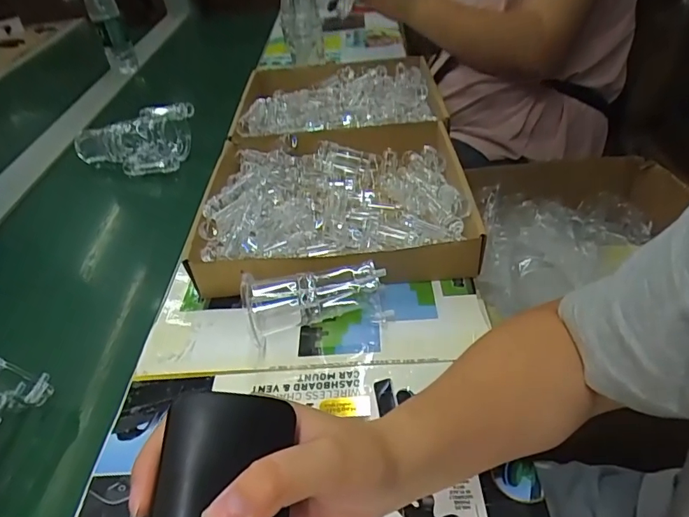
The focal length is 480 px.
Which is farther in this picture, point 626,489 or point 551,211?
point 551,211

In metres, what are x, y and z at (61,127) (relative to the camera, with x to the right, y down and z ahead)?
(-0.725, -0.337, 1.227)

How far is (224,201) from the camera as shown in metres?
0.556

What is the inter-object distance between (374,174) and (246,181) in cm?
17.6

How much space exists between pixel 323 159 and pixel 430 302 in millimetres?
279

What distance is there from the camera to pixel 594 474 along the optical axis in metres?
0.477

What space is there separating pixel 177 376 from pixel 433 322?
0.811 feet

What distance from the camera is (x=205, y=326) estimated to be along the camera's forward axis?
482 mm

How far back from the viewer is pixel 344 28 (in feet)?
4.141

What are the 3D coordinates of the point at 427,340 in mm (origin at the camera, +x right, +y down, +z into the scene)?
(78, 77, 449)

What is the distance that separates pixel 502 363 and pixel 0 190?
54.03 inches

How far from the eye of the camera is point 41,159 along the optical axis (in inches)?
48.75

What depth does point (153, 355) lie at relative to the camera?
1.517 ft

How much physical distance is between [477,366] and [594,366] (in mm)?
84

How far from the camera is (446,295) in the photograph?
492 mm

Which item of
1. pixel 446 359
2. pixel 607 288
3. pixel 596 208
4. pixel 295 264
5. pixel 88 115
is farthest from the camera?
pixel 88 115

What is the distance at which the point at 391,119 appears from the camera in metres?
0.708

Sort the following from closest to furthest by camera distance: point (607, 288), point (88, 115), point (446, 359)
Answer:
point (607, 288) < point (446, 359) < point (88, 115)

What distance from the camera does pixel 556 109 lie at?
87.7cm

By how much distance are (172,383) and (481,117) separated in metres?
0.743

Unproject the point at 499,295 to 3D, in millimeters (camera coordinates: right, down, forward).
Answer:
(243, 58, 749)

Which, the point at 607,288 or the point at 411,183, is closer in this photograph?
the point at 607,288
